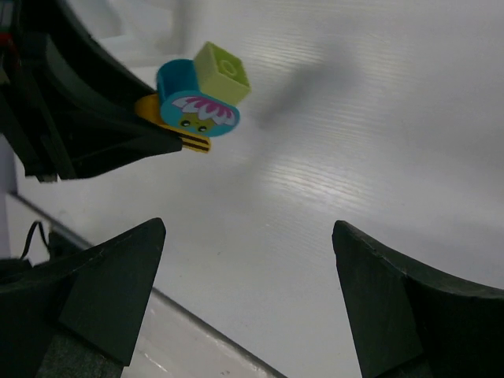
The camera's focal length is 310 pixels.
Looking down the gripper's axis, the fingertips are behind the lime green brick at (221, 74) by 10 centimeters.
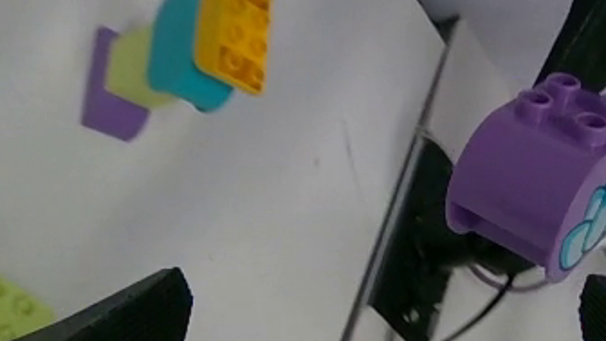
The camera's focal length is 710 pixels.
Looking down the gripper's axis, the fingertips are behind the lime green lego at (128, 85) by 21 centimeters.
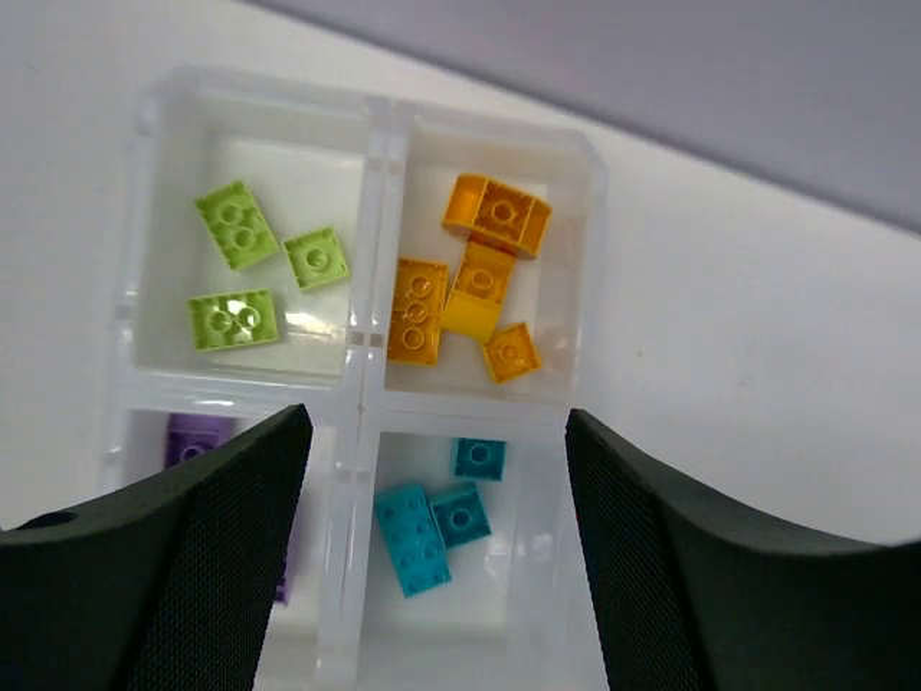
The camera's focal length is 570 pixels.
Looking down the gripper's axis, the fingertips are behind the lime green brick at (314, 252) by 18 centimeters.
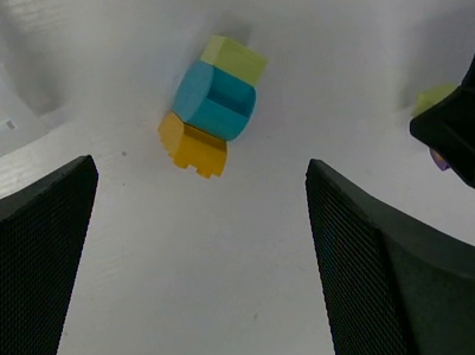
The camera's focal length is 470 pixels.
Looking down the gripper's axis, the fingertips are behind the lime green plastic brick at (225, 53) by 12 centimeters.
